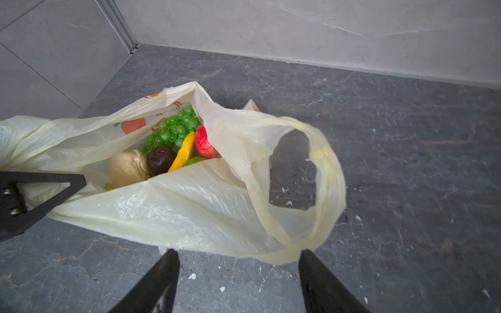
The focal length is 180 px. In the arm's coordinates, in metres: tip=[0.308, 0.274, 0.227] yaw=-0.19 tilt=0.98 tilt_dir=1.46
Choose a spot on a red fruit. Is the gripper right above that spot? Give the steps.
Red fruit: pixel (206, 149)
Where the gripper would land: (255, 259)
Gap right in the picture: about -0.066 m
Gap up in the picture: about 0.144 m
Picture right, in the arm's axes = (cos(yaw), sin(yaw)) = (cos(-0.19), sin(-0.19)) = (0.982, -0.189)
Picture up, in the arm's axes = (-sin(yaw), cos(yaw)) = (0.189, 0.982)
Move = gap right * picture right + gap up * picture up = -0.066 * (0.982, -0.189) + 0.144 * (0.189, 0.982) = (-0.038, 0.154) m
Target = tip + move = (0.308, 0.274) + (-0.038, 0.154) = (0.270, 0.428) m
Length of the move = sqrt((-0.038)^2 + 0.154^2) = 0.159 m
Lined up (within 0.02 m)? 0.159 >= 0.02, so no
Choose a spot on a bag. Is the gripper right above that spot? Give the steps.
Bag: pixel (157, 218)
Where the gripper would land: (255, 259)
Gap right in the picture: about -0.103 m
Gap up in the picture: about 0.038 m
Picture right, in the arm's axes = (cos(yaw), sin(yaw)) = (cos(-0.19), sin(-0.19)) = (0.982, -0.189)
Picture up, in the arm's axes = (-sin(yaw), cos(yaw)) = (0.189, 0.982)
Move = gap right * picture right + gap up * picture up = -0.103 * (0.982, -0.189) + 0.038 * (0.189, 0.982) = (-0.094, 0.057) m
Target = tip + move = (0.308, 0.274) + (-0.094, 0.057) = (0.214, 0.331) m
Length of the move = sqrt((-0.094)^2 + 0.057^2) = 0.110 m
Lined up (within 0.02 m)? 0.110 >= 0.02, so no
